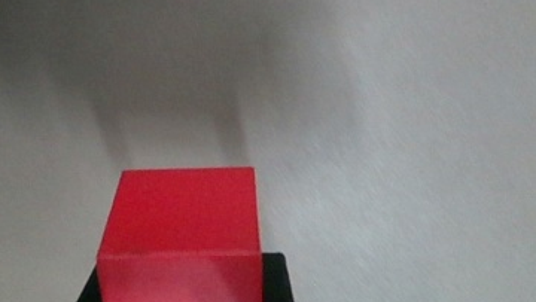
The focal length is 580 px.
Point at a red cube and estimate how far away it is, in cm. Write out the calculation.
Position in the image: (182, 253)
Endpoints: (99, 274), (261, 269)
Size in the image = √((261 - 99)² + (274 - 269)²) = 162 px
Actual size ≈ 3.6 cm
Depth = focal length × actual size / size in the image = 580 × 3.6 / 162 = 12.9 cm
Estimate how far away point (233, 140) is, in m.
0.21
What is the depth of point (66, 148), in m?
0.22
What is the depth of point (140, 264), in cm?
12.6
